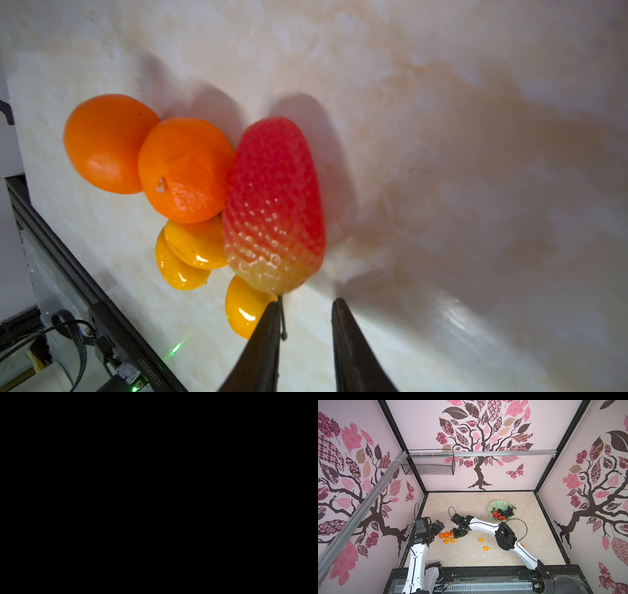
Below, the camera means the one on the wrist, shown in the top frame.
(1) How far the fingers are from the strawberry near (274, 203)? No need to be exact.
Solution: 0.05 metres from the fingertips.
